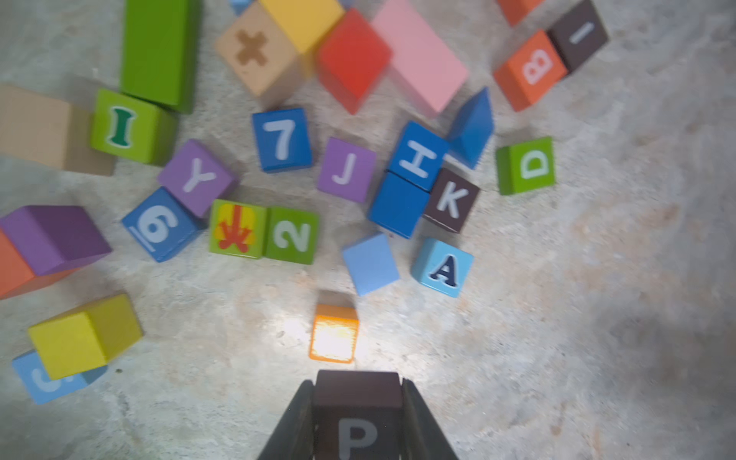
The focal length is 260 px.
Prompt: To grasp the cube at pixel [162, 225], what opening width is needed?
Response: 30 millimetres

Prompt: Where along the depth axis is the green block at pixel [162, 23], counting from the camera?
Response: 129 millimetres

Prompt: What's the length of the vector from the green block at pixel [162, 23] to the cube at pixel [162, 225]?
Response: 96 millimetres

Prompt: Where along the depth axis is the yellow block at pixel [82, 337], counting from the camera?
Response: 132 millimetres

